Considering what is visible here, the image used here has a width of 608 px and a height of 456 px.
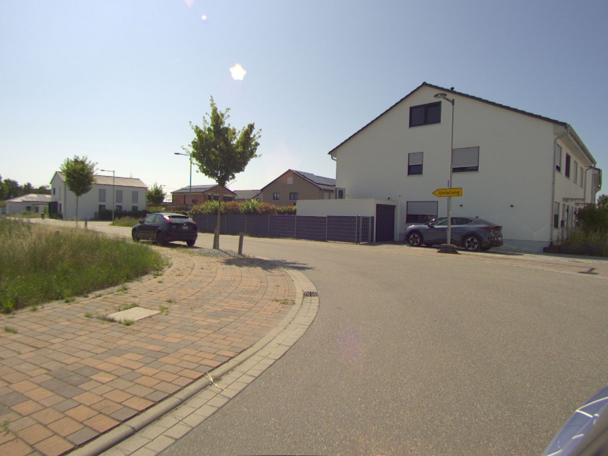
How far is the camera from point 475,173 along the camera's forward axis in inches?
825

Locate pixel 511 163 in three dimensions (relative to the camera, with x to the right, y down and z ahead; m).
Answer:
(10.59, -3.20, 19.87)

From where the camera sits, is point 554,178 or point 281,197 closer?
point 554,178

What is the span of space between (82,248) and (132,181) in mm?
68217

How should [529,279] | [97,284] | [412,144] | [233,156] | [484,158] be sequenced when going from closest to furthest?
[97,284] < [529,279] < [233,156] < [484,158] < [412,144]

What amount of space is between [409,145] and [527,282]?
15235 millimetres

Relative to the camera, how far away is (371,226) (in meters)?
21.3

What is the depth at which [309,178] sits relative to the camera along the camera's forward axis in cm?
6579

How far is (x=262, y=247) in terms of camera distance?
17.7m

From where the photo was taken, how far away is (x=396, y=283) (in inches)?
359

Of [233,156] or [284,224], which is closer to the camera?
[233,156]

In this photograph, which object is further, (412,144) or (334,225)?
(412,144)

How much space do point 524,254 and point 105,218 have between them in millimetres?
62513

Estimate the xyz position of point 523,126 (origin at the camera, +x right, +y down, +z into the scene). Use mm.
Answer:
(11002, -4915, 19479)

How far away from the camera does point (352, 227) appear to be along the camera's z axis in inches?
810

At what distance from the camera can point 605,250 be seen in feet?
57.9

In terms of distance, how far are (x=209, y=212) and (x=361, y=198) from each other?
13.8m

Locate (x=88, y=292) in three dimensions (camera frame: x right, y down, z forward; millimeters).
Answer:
(-3812, 1096, 6500)

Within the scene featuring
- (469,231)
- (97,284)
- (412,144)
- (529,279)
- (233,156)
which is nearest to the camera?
(97,284)

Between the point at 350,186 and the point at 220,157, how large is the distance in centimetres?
1355

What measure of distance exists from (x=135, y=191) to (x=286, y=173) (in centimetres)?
2796

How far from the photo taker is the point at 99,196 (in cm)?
6348

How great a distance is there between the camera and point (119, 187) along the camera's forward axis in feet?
216
